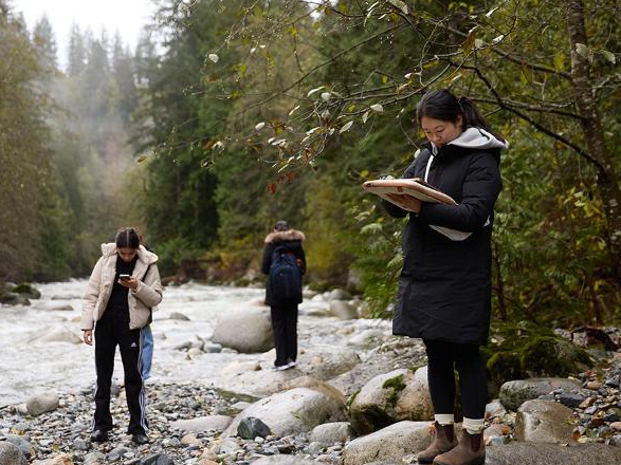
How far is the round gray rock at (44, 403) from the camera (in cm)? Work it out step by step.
Edge pixels: (25, 409), (59, 398)
True size ≈ 39.8 cm
Size in pixels = √((59 − 25)² + (409 − 398)²) = 36 px
Focal length ≈ 650 px
Depth = focal length × true size / size in pixels = 650 × 39.8 / 36 = 718.6 cm
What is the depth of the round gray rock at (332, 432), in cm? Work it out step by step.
Edge pixels: (308, 436), (350, 432)
True size ≈ 38.4 cm
Size in pixels = √((350 − 308)² + (436 − 432)²) = 42 px
Depth = focal length × true size / size in pixels = 650 × 38.4 / 42 = 594.3 cm
